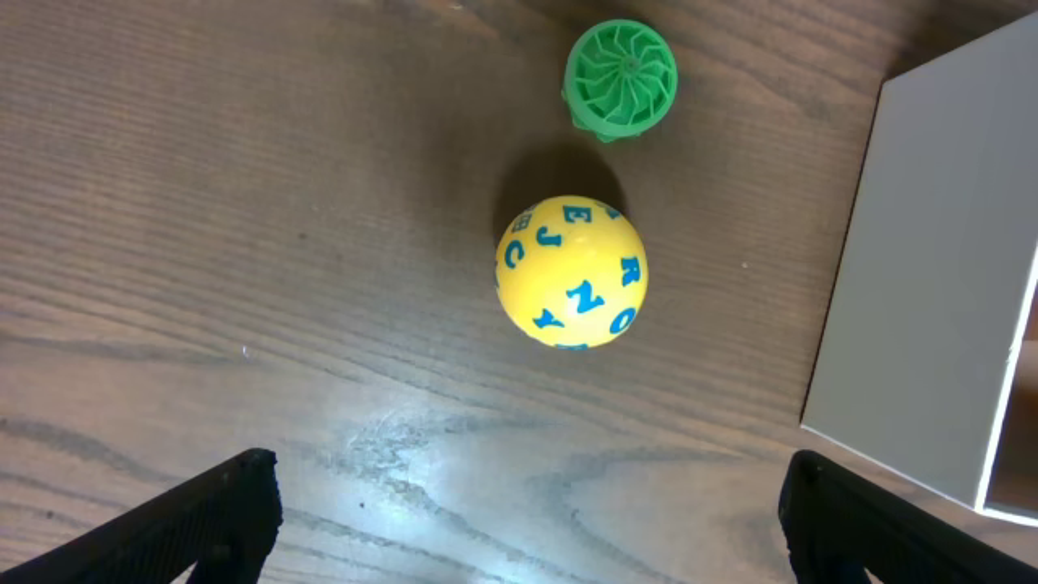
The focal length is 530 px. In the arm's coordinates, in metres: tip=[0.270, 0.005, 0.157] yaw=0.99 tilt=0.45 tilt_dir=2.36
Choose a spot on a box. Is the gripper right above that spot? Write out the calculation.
Box: at (925, 382)
Spot straight below the gripper: (489, 355)
Offset right in the image ≈ 0.168 m
Offset up in the image ≈ -0.002 m
Image right, in the arm's axes = (cos(yaw), sin(yaw)) = (cos(0.99), sin(0.99)) = (0.549, 0.836)
Image up, in the arm's axes = (-sin(yaw), cos(yaw)) = (-0.836, 0.549)
Move = offset right × image right + offset up × image up = 0.168 × (0.549, 0.836) + (-0.002) × (-0.836, 0.549) = (0.094, 0.139) m
Goal = tip + move = (0.270, 0.005) + (0.094, 0.139) = (0.364, 0.144) m
Length of the move = √(0.094² + 0.139²) = 0.168 m
Lined up (within 0.02 m)? 0.168 ≥ 0.02, so no
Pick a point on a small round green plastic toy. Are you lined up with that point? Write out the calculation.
Small round green plastic toy: at (621, 67)
Spot straight below the gripper: (489, 355)
Offset right in the image ≈ 0.058 m
Offset up in the image ≈ 0.132 m
Image right, in the arm's axes = (cos(yaw), sin(yaw)) = (cos(0.99), sin(0.99)) = (0.549, 0.836)
Image up, in the arm's axes = (-sin(yaw), cos(yaw)) = (-0.836, 0.549)
Move = offset right × image right + offset up × image up = 0.058 × (0.549, 0.836) + 0.132 × (-0.836, 0.549) = (-0.079, 0.121) m
Goal = tip + move = (0.270, 0.005) + (-0.079, 0.121) = (0.191, 0.126) m
Length of the move = √((-0.079)² + 0.121²) = 0.145 m
Lined up (within 0.02 m)? 0.145 ≥ 0.02, so no
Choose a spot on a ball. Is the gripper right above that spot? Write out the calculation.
Ball: at (571, 270)
Spot straight below the gripper: (489, 355)
Offset right in the image ≈ 0.029 m
Offset up in the image ≈ 0.040 m
Image right, in the arm's axes = (cos(yaw), sin(yaw)) = (cos(0.99), sin(0.99)) = (0.549, 0.836)
Image up, in the arm's axes = (-sin(yaw), cos(yaw)) = (-0.836, 0.549)
Move = offset right × image right + offset up × image up = 0.029 × (0.549, 0.836) + 0.040 × (-0.836, 0.549) = (-0.018, 0.046) m
Goal = tip + move = (0.270, 0.005) + (-0.018, 0.046) = (0.252, 0.051) m
Length of the move = √((-0.018)² + 0.046²) = 0.049 m
Lined up (within 0.02 m)? 0.049 ≥ 0.02, so no
